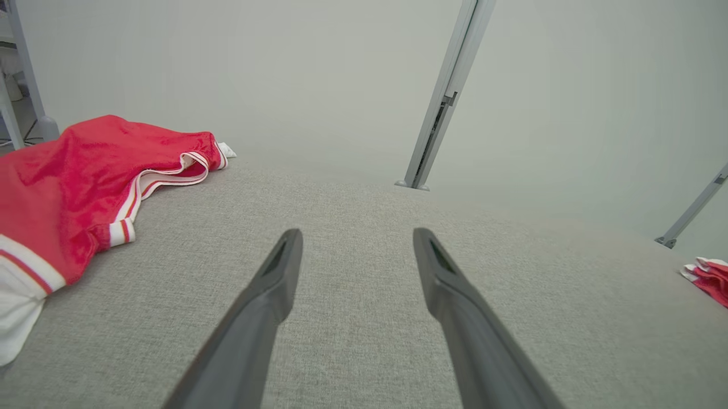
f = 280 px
- Does the loose garment seen at (69, 187) sit beyond the 0.2 m mark from the camera?
- Yes
- Can you measure the spot at pixel (670, 254) to the loose garment seen at (69, 187)? (in meters)
- About 0.890 m
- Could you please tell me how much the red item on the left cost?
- Sorry, I can't tell from the photo.
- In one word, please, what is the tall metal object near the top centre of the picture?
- Post
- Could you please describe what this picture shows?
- Two dark gripper fingers reach over a grey, fabric-like surface with a red and white garment on the left, more red and white cloth at the right edge, and metal posts in front of a pale backdrop.
